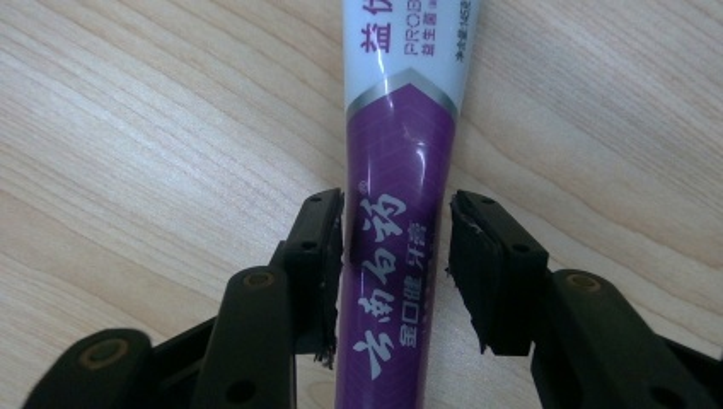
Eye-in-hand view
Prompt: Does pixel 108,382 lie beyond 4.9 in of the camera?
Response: No.

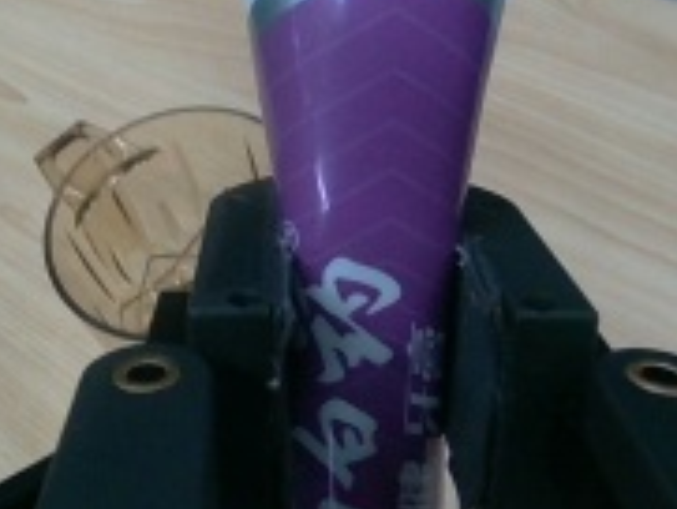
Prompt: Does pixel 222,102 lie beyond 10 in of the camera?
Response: Yes.

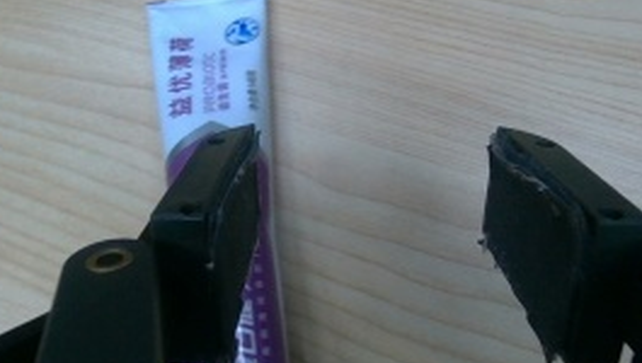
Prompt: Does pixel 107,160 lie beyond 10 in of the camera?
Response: No.

